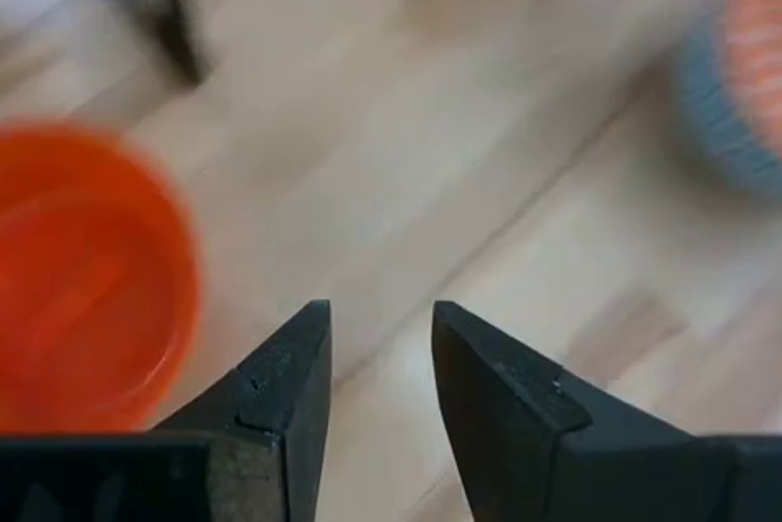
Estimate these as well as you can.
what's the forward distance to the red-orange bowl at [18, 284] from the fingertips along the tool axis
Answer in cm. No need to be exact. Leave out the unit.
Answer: 10
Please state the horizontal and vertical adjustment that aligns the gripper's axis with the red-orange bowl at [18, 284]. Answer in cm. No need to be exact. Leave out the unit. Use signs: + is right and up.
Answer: (-14, -4)
